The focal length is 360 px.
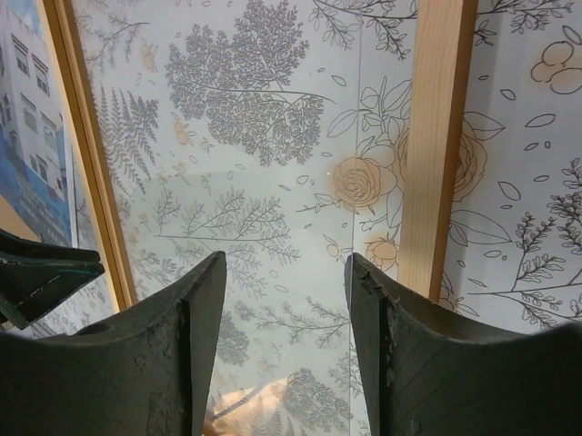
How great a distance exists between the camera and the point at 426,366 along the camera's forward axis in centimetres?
6.5

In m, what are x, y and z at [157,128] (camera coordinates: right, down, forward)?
(-0.102, -0.070, 0.274)

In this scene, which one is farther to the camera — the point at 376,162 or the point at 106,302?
the point at 106,302

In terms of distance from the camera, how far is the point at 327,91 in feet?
0.58

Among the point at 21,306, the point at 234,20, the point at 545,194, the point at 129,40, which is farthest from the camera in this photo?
the point at 21,306

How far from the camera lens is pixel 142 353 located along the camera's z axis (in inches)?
2.58

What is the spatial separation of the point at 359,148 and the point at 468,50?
6.1 cm

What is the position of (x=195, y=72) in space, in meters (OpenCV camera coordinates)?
(-0.061, -0.095, 0.230)

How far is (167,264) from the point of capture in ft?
1.08

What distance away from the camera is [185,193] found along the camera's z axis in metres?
0.28

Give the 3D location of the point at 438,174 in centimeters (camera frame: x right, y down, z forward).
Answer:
(6.2, -1.8, 14.6)

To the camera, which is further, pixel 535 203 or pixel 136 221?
pixel 136 221

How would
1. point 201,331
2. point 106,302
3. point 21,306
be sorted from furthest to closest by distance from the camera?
point 106,302 > point 21,306 > point 201,331

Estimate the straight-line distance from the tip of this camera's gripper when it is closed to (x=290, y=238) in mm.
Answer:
74

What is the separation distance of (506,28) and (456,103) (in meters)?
0.03

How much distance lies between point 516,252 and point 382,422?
0.312 feet

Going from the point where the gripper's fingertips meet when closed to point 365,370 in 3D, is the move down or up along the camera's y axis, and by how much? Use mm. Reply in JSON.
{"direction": "down", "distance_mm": 31}

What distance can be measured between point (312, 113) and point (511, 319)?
0.14 meters

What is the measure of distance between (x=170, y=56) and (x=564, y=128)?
8.89 inches

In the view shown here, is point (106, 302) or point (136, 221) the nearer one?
point (136, 221)

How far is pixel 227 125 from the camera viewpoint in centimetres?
22.7

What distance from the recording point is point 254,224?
0.789 feet

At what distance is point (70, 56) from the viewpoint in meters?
0.30

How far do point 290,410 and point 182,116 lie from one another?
0.24 metres

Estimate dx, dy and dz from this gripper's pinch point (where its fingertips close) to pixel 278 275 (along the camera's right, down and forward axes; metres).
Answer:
(-0.005, 0.021, 0.092)

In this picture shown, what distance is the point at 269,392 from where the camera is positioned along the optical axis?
291 mm

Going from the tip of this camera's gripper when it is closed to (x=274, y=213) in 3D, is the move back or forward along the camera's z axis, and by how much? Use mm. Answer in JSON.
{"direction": "forward", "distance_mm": 76}
